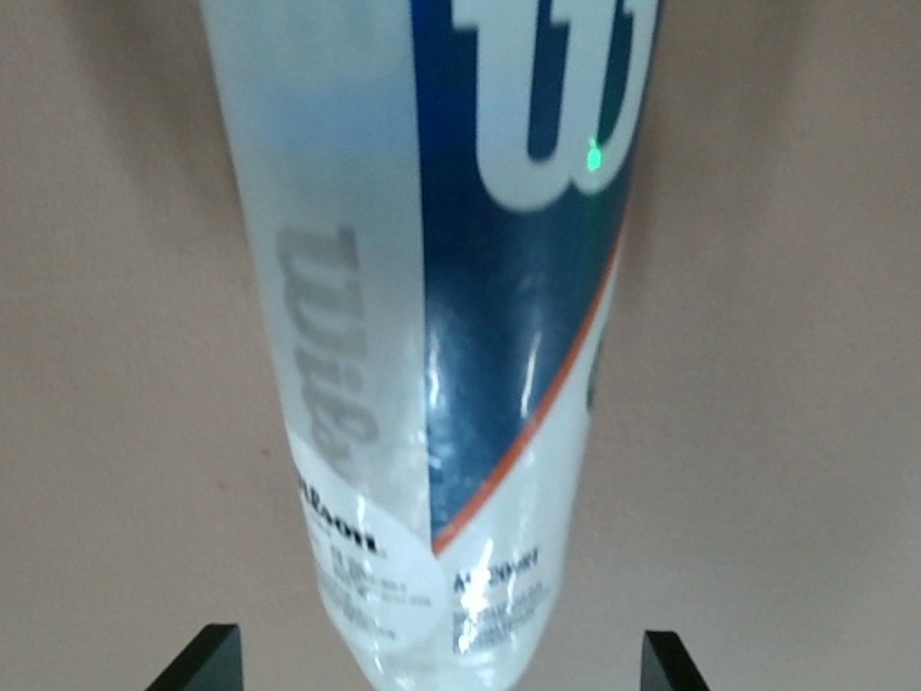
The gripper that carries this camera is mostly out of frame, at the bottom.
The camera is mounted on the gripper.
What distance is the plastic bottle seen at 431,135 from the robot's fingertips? approx 12.4 cm
